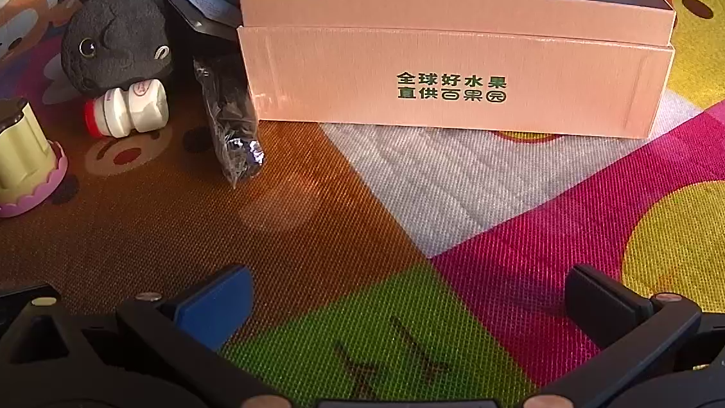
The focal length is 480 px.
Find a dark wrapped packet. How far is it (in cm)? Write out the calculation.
Pixel: (227, 117)
Edges: (208, 124), (256, 112)
Apparent size = √((256 - 208)² + (124 - 112)²) = 49 px
Physical size ≈ 2.3 cm
Depth = focal length · physical size / apparent size = 480 · 2.3 / 49 = 22.5 cm
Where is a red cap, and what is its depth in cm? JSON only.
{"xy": [92, 119], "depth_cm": 21.3}
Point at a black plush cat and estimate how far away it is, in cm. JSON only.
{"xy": [115, 42], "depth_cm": 21.5}
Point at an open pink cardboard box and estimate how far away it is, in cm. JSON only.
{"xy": [451, 67], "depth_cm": 20.7}
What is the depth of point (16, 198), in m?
0.18
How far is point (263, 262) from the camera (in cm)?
16.6
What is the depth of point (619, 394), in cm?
6.0
